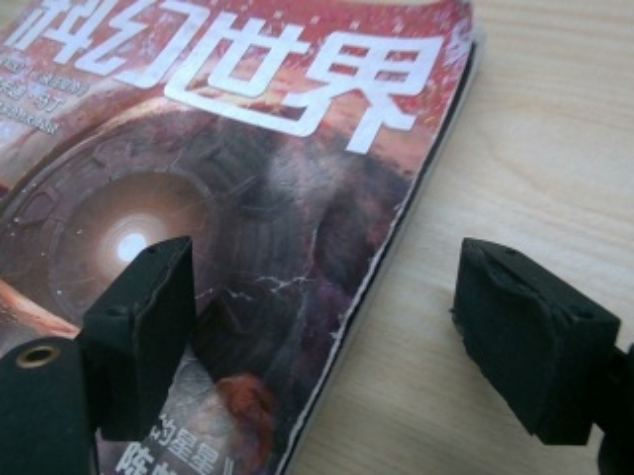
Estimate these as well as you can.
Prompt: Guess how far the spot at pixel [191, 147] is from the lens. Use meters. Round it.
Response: It's 0.13 m away.

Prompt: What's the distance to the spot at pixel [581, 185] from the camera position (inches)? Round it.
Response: Estimated at 5 in.

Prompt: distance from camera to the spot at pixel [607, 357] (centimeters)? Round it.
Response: Roughly 6 cm.

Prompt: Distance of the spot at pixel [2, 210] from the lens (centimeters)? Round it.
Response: It's about 13 cm away.

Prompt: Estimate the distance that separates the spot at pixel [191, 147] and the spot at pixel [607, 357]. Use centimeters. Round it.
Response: Looks like 11 cm.

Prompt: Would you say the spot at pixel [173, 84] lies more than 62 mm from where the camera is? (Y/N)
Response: Y

